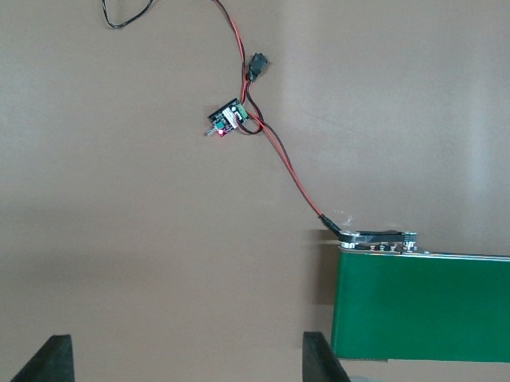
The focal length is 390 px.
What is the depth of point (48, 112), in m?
0.555
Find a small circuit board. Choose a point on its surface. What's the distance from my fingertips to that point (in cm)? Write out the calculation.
Where the fingertips would meet: at (190, 342), depth ≈ 16.4 cm
Small circuit board: at (226, 119), depth ≈ 55.9 cm
Forward = object depth − fingertip depth = 55.9 − 16.4 = 39.5 cm
Right of the fingertips ≈ 2.6 cm
Down from the fingertips ≈ -17.0 cm
Total distance = √(forward² + right² + down²) = √(39.5² + 2.6² + (-17.0)²) = 43.1 cm
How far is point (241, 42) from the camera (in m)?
0.557
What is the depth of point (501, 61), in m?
0.576
